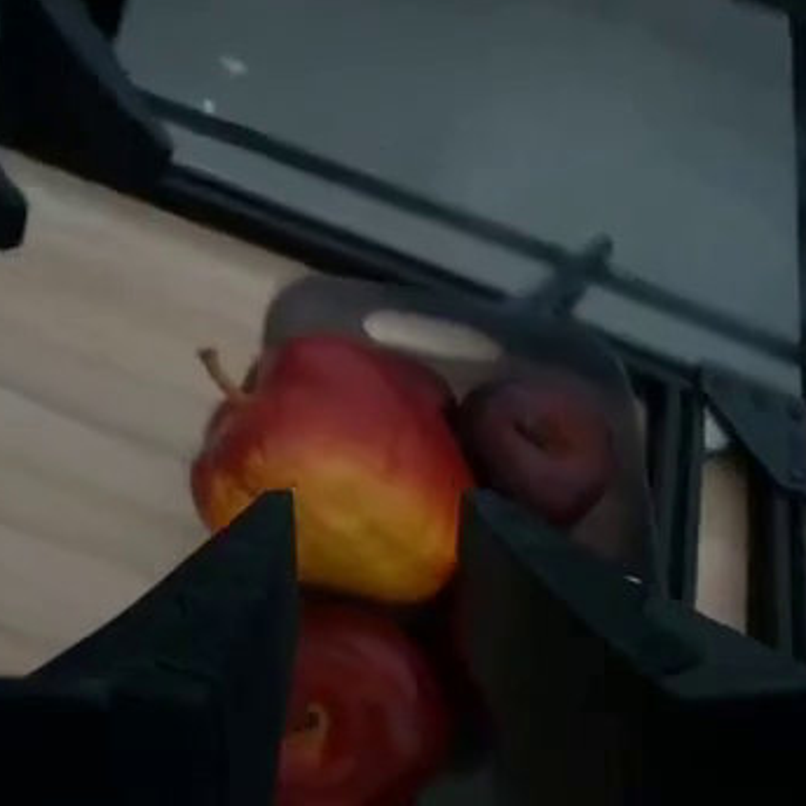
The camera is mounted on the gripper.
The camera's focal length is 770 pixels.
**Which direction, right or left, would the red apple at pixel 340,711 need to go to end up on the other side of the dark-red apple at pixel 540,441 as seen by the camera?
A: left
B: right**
B

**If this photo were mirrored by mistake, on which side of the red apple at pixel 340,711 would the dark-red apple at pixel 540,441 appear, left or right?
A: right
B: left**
B

